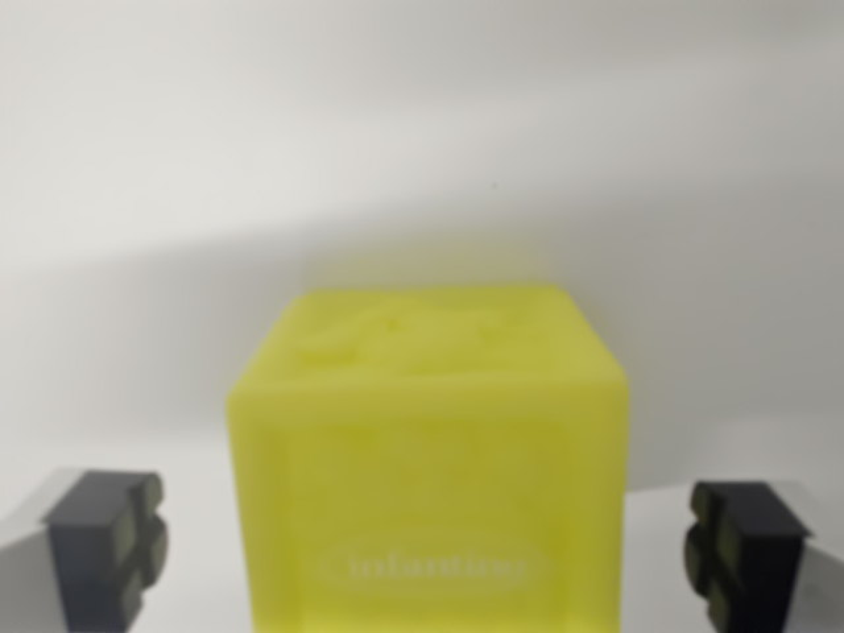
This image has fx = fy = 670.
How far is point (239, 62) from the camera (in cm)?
12.6
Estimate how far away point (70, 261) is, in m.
0.137
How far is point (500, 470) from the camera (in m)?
0.093
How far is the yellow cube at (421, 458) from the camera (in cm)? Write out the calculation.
Physical span ≈ 5.5 cm
Endpoints: (232, 458), (627, 458)
Span in pixels = 627 − 232 = 395 px
Distance = focal length × physical span / span in pixels = 670 × 5.5 / 395 = 9.3 cm
